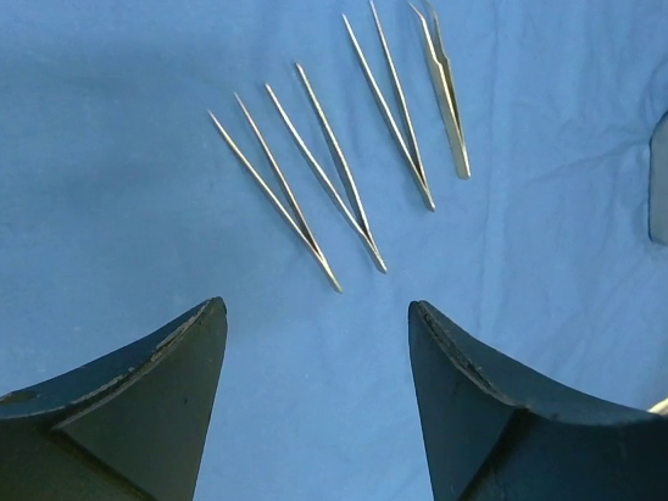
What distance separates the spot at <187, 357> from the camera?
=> 0.110 metres.
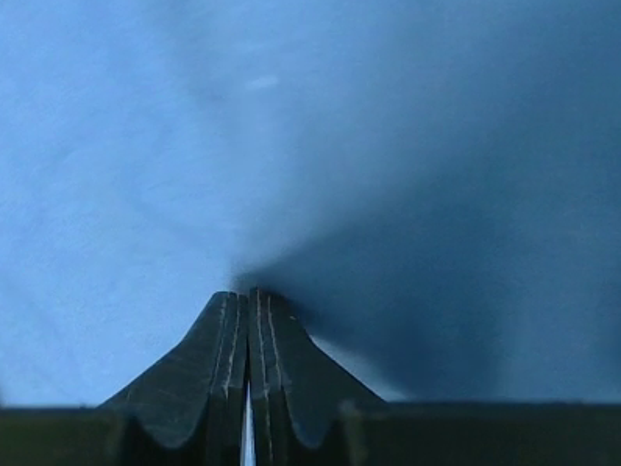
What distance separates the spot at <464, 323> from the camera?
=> 0.129 metres.
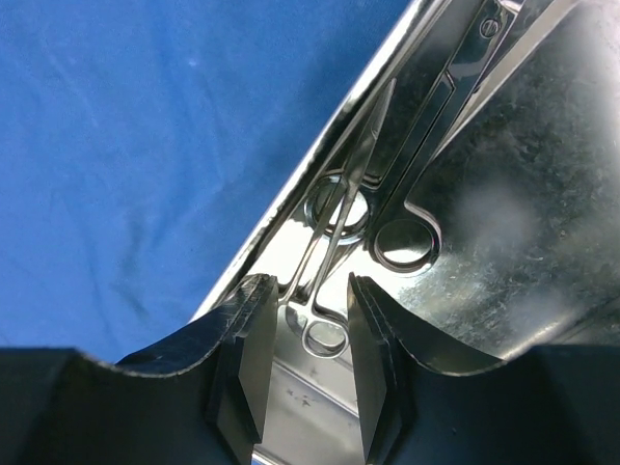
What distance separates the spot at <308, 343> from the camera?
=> 0.186 metres.
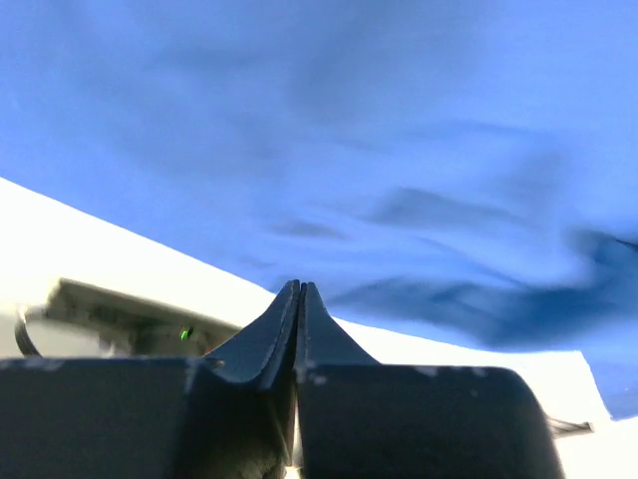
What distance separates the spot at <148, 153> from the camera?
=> 0.196 metres.
